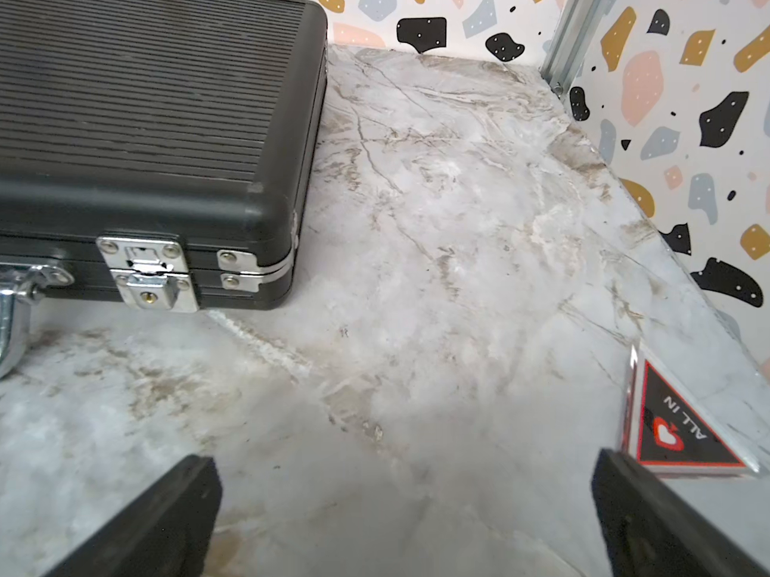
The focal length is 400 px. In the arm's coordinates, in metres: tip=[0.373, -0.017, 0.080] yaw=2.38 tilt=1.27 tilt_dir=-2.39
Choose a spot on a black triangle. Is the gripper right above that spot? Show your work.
Black triangle: at (674, 426)
Where the gripper would land: (378, 542)
Offset right in the picture ≈ 0.135 m
Offset up in the picture ≈ 0.047 m
Picture right, in the arm's axes = (cos(yaw), sin(yaw)) = (cos(2.38), sin(2.38)) = (-0.724, 0.690)
Picture up, in the arm's axes = (-sin(yaw), cos(yaw)) = (-0.690, -0.724)
Move = offset right * picture right + offset up * picture up = 0.135 * (-0.724, 0.690) + 0.047 * (-0.690, -0.724) = (-0.130, 0.059) m
New position = tip + move = (0.373, -0.017) + (-0.130, 0.059) = (0.243, 0.042) m
Distance to move = sqrt((-0.130)^2 + 0.059^2) = 0.143 m
Lined up (within 0.02 m)? 0.143 >= 0.02, so no
